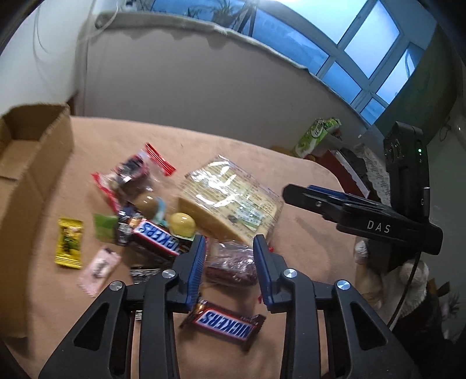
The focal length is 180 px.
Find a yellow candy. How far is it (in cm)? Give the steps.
Position in the image: (182, 223)
Edges: (169, 221), (195, 227)
Size in the image = √((195 − 169)² + (227 − 221)²) = 27 px
Physical size ≈ 2.5 cm
Distance = focal length × physical size / size in the image = 180 × 2.5 / 27 = 16.7 cm
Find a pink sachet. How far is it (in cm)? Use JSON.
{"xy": [105, 259], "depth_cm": 12.9}
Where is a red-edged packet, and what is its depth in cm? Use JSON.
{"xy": [138, 175], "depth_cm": 17.1}
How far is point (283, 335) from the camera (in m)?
0.148
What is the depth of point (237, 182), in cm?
20.5
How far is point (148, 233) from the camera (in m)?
0.137
